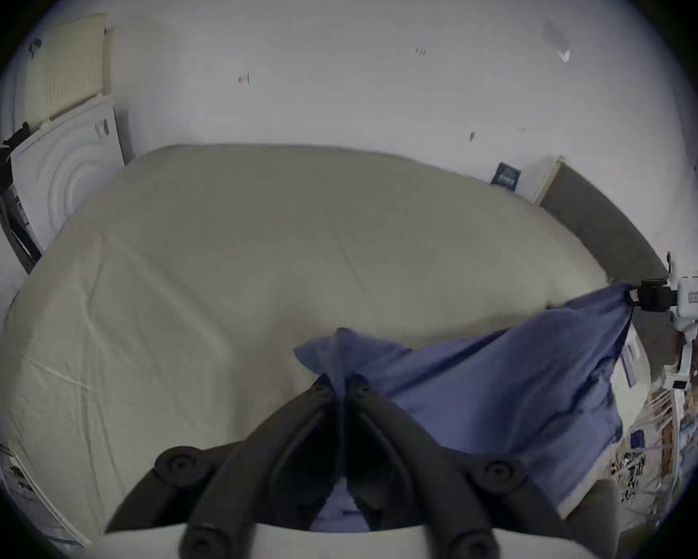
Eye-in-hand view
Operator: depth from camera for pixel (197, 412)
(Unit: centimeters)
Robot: Looking through the camera, pixel (197, 412) is about 16.4 centimeters away.
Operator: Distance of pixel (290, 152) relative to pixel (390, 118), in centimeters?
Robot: A straight line from pixel (390, 118) to pixel (290, 152) would be 42.5 centimeters long.
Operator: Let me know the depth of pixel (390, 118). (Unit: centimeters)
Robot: Pixel (390, 118) sits 74.1 centimeters from the camera.
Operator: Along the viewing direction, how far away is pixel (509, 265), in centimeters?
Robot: From where the picture was taken, pixel (509, 265) is about 42.9 centimeters away.
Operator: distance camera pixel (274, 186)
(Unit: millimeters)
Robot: Pixel (274, 186) is at a depth of 465 millimeters.
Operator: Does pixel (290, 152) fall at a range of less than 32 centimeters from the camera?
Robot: No.
